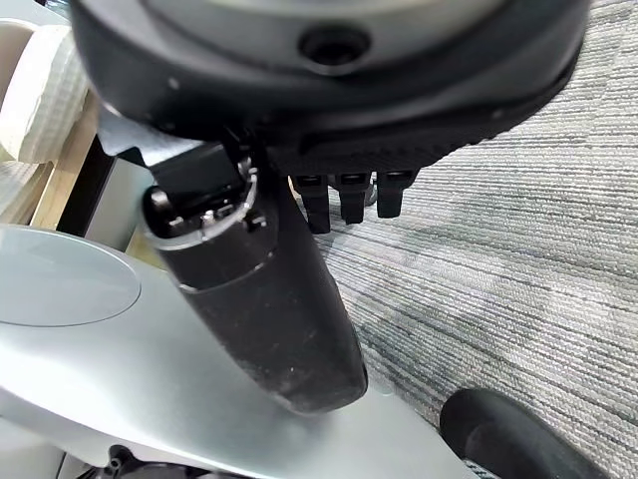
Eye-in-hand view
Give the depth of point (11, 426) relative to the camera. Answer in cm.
About 8 cm.

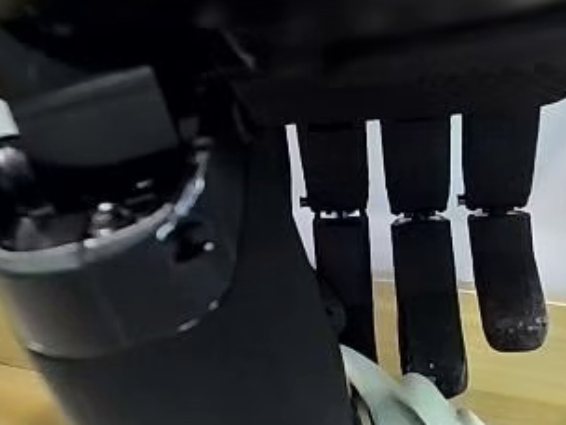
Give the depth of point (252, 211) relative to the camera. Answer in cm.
About 6 cm.

